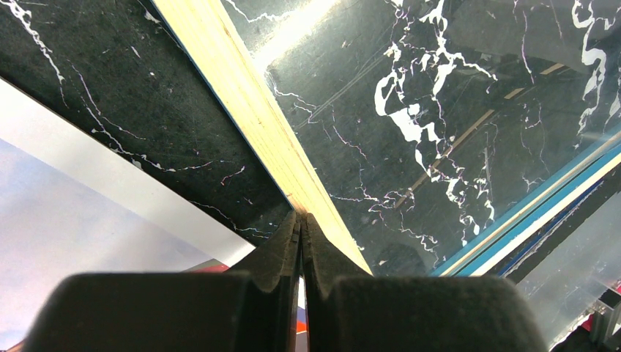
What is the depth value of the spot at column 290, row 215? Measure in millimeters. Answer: 135 mm.
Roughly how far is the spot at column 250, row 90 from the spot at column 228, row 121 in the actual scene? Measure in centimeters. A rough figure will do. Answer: 2 cm.
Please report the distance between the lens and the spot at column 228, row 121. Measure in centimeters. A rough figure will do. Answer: 13 cm.
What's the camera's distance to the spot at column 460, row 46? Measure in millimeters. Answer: 168 mm.
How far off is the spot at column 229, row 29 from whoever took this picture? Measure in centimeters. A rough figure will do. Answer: 11 cm.
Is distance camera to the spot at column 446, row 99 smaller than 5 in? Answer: No.
